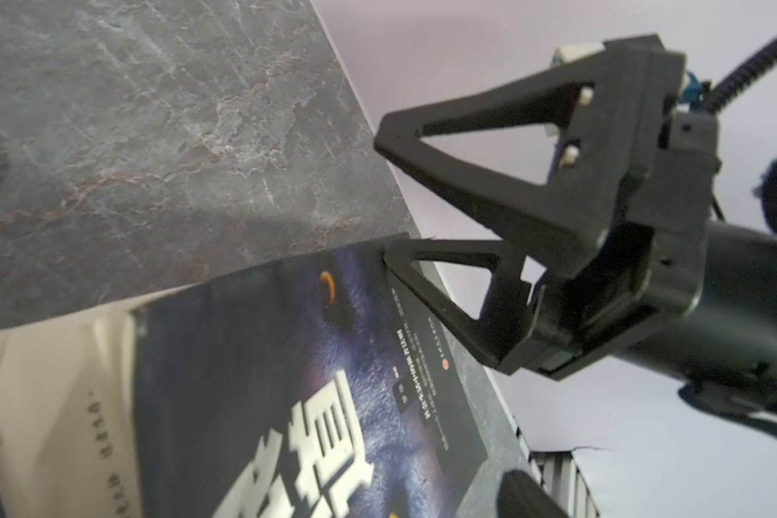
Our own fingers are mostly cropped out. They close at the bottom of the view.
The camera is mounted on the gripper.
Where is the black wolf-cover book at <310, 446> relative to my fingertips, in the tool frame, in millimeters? left: 11; down: 25; forward: 37
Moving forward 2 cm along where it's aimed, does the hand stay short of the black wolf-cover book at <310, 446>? Yes.
